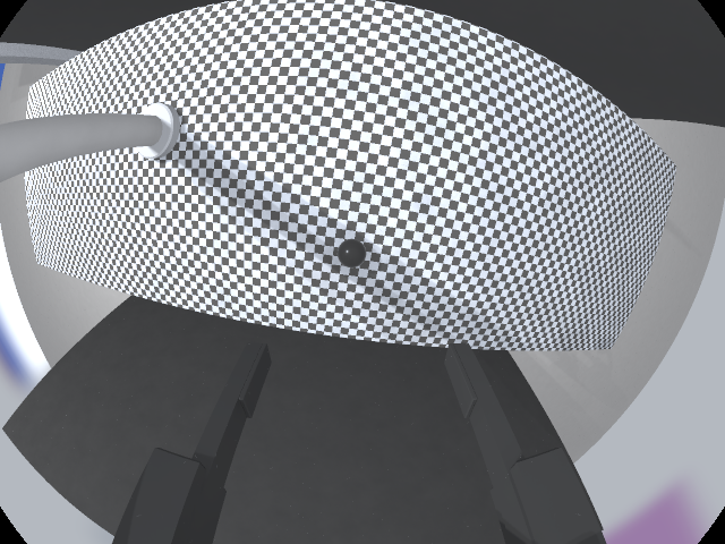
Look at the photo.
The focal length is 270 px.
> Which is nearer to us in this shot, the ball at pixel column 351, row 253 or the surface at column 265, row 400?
the ball at pixel column 351, row 253
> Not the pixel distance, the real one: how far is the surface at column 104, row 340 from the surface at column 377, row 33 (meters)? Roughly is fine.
1.19 m
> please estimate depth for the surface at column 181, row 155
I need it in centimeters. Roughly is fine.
32 cm
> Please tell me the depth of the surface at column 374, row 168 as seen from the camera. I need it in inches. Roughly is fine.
13 in
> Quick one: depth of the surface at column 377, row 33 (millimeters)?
259 mm
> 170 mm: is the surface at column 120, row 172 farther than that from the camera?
yes
